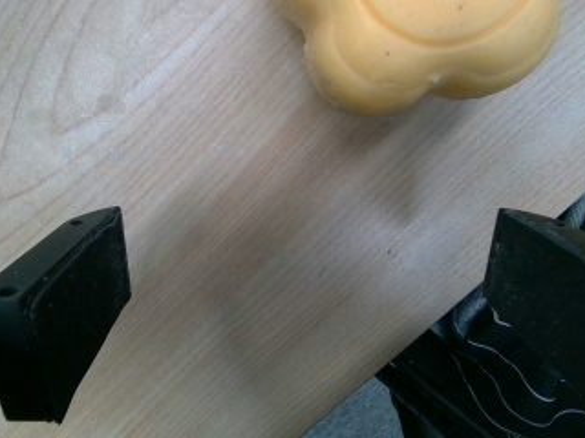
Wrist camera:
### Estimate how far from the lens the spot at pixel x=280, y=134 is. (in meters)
0.113 m

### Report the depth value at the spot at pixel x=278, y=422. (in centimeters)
13.9 cm

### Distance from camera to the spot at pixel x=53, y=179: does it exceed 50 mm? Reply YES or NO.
YES

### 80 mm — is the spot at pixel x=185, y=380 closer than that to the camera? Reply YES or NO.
NO

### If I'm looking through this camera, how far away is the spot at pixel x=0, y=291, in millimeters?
58 mm

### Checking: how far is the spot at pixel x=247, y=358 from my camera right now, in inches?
5.2 in

